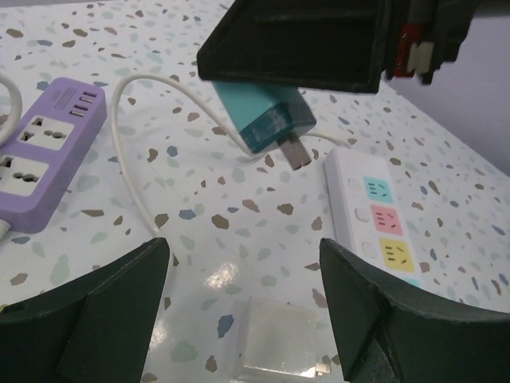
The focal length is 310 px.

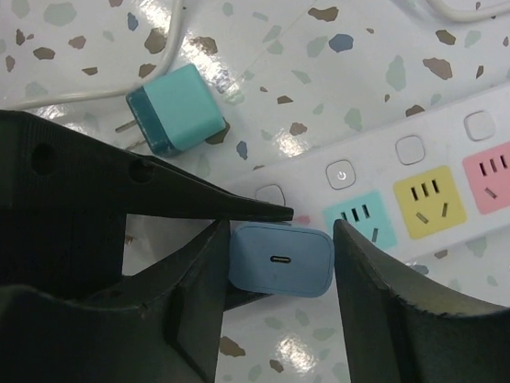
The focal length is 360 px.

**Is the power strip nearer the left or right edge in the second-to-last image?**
Left

